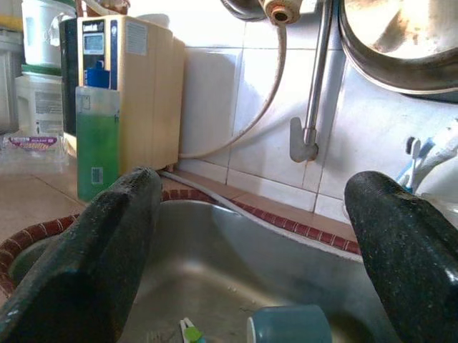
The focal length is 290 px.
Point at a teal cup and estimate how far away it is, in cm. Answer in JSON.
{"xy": [289, 327], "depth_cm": 36.5}
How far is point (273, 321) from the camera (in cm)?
37.4
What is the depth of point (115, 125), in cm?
43.8
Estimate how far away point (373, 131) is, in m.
0.45
